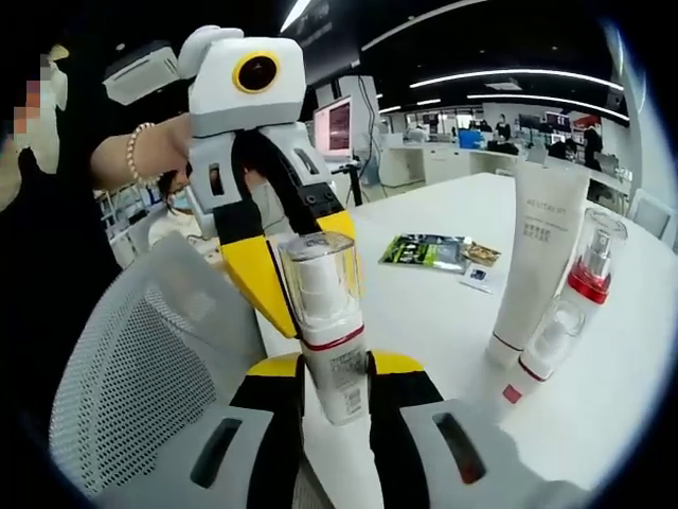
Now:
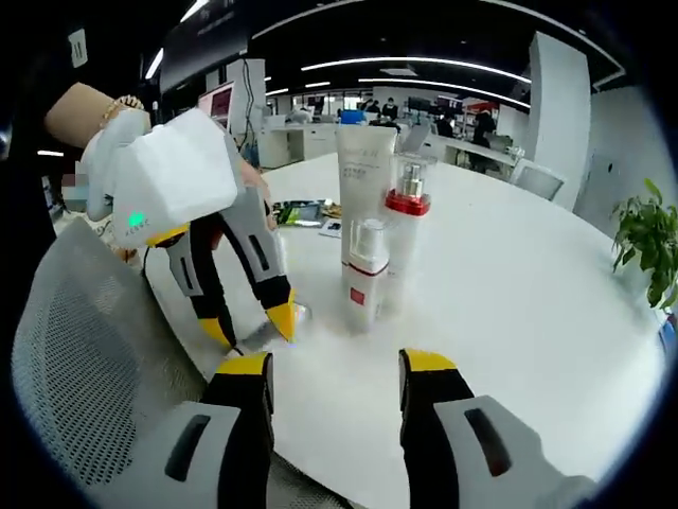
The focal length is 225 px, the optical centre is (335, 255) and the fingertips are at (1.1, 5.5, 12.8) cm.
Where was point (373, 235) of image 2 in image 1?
[560, 336]
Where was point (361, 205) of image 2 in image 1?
[540, 276]
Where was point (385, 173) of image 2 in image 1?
[572, 238]
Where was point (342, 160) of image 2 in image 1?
[523, 213]
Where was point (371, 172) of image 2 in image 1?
[556, 234]
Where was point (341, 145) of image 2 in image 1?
[523, 194]
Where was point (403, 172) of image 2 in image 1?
[592, 241]
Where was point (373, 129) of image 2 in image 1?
[561, 175]
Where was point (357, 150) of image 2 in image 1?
[542, 203]
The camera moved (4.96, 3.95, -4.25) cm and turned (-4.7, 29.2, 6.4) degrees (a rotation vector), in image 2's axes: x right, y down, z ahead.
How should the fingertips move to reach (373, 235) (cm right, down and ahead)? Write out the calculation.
In image 1: (560, 336)
Lens distortion: too large to triangulate
Depth ≈ 16.4 cm
Right of the camera = (x − centre x) × depth ÷ focal length = (373 − 335) × 16.4 ÷ 225 = 2.8 cm
Down from the camera = (y − centre y) × depth ÷ focal length = (235 − 255) × 16.4 ÷ 225 = -1.5 cm
Offset = (right, down, depth) − fingertips = (2.8, -1.5, 16.4) − (1.1, 5.5, 12.8) = (1.7, -7.0, 3.6) cm
Between the fingers? no
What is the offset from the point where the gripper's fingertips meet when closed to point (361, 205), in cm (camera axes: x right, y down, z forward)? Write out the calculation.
In image 1: (540, 276)
Lens distortion: large, but it has little effect on this depth
With the camera's turn undone = (540, 276) rotated by (4.7, -29.2, -6.4) degrees = (387, 242)
Disparity in y = 242 − 205 = 37 px
Pixels from centre = 242 − 255 = -13 px
Depth = (focal length × move down − pixels from centre × move ahead) ÷ disparity = (225 × 3.95 − (-13) × (-4.25)) ÷ 37 = (888.75 − 55.25) ÷ 37 = 833.5 ÷ 37 = 22.5 cm
Right of the camera = (x − centre x) × depth ÷ focal length = (361 − 335) × 22.5 ÷ 225 = 2.6 cm
Down from the camera = (y − centre y) × depth ÷ focal length = (205 − 255) × 22.5 ÷ 225 = -5.0 cm
Offset = (right, down, depth) − fingertips = (2.6, -5.0, 22.5) − (1.1, 5.5, 12.8) = (1.5, -10.5, 9.7) cm
Between the fingers? no
